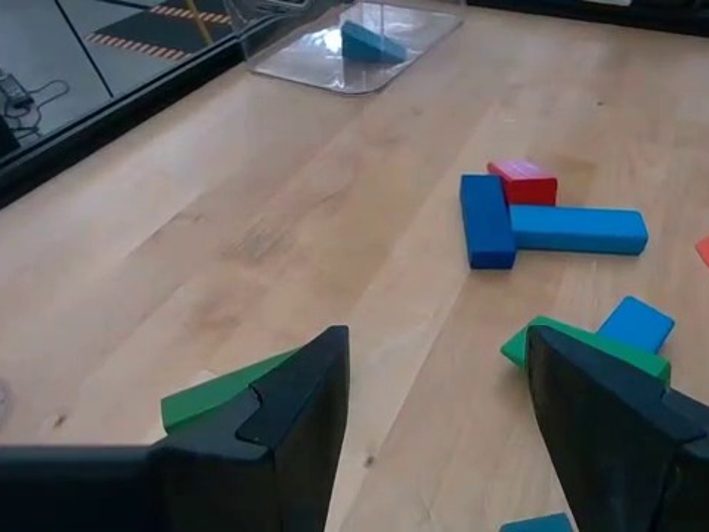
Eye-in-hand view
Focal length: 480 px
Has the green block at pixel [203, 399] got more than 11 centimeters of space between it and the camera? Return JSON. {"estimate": true}
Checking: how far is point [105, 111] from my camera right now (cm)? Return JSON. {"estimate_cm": 39.0}
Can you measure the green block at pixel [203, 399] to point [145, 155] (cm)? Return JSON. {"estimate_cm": 24.5}
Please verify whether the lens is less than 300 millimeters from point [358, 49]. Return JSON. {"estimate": false}
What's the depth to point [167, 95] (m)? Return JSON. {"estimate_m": 0.429}
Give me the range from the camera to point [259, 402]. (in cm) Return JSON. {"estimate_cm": 7.0}
